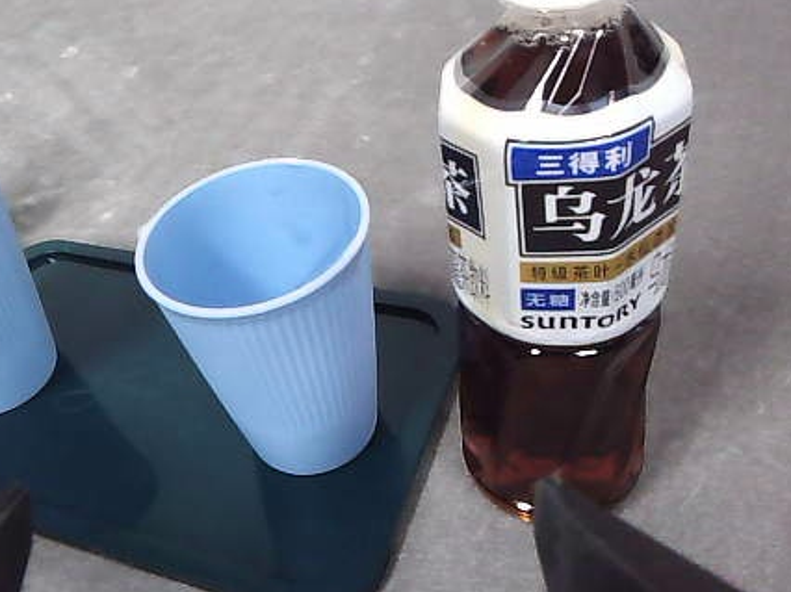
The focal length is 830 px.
Question: How distant is the bottle seen at (567,102) from the gripper fingertips?
(A) 25 cm
(B) 12 cm
Answer: (B) 12 cm

